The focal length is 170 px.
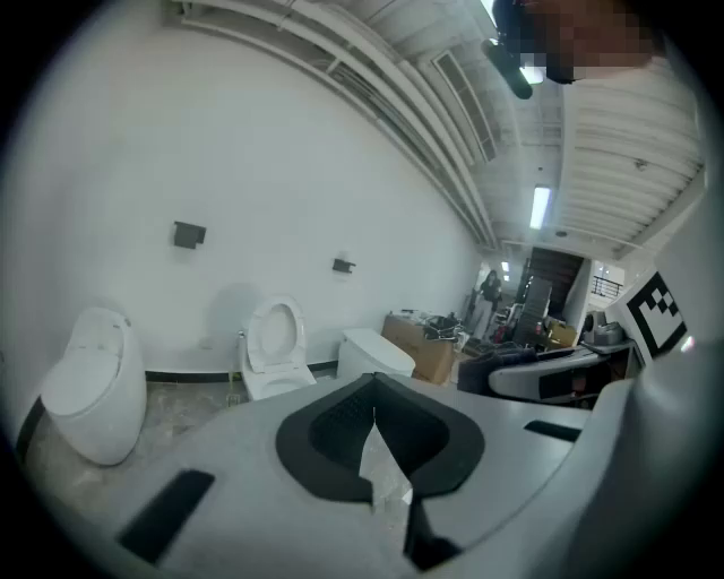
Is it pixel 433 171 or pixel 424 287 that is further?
pixel 424 287

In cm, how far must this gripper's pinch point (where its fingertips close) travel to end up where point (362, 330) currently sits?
158.1

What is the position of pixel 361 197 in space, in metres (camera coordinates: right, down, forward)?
(-0.056, -0.848, 1.448)

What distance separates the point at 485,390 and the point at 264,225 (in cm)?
130.8

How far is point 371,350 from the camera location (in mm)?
1319

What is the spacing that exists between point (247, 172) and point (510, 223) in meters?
4.01

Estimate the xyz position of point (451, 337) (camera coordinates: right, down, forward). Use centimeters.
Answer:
(80.8, 45.7, 151.5)

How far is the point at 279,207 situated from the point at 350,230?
2.029 ft

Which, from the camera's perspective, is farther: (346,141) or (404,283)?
(404,283)

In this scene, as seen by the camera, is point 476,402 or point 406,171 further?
point 406,171

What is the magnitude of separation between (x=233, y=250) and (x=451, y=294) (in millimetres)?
3557

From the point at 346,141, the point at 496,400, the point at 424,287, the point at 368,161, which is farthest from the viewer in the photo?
the point at 424,287

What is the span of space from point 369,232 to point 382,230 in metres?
0.18

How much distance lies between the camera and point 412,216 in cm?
196.3

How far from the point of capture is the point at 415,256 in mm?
2184

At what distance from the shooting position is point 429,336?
5.160ft

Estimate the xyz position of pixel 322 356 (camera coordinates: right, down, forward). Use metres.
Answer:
(-0.439, 0.659, 1.595)

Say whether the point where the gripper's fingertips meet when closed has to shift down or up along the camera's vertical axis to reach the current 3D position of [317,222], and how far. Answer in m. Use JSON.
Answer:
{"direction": "up", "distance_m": 0.583}

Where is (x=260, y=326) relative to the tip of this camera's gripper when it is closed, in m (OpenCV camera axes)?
(-0.589, 0.144, 0.723)

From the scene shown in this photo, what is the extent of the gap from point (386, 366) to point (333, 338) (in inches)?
26.82

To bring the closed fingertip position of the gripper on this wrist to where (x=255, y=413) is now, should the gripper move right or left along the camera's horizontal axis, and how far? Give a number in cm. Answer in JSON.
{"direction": "left", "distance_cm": 5.8}

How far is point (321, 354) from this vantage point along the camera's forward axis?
157.6 centimetres

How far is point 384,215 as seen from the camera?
1.67m

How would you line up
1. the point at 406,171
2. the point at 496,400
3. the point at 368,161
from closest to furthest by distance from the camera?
the point at 496,400
the point at 368,161
the point at 406,171

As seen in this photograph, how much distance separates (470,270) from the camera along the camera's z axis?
384.6cm

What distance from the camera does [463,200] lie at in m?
2.46

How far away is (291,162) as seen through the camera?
0.99 meters
